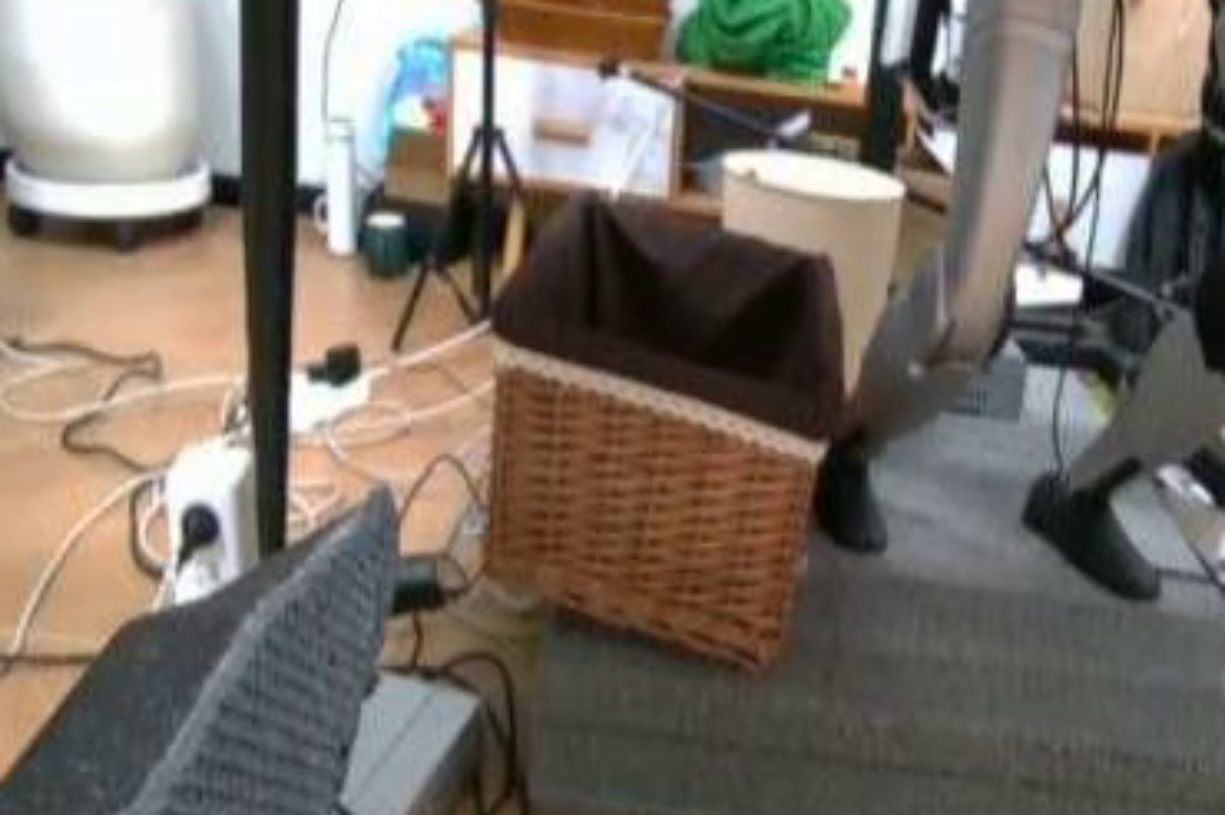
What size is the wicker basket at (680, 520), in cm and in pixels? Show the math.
True size ≈ 28.6 cm
Endpoints: (494, 463), (801, 558)
Apparent size = √((801 − 494)² + (558 − 463)²) = 321 px
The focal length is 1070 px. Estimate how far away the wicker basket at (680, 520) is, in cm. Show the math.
Depth = focal length × true size / apparent size = 1070 × 28.6 / 321 = 95.3 cm
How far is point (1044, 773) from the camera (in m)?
0.974
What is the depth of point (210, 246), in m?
2.261
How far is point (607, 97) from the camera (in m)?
2.188
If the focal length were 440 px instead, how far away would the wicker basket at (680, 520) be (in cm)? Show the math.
Depth = focal length × true size / apparent size = 440 × 28.6 / 321 = 39.2 cm
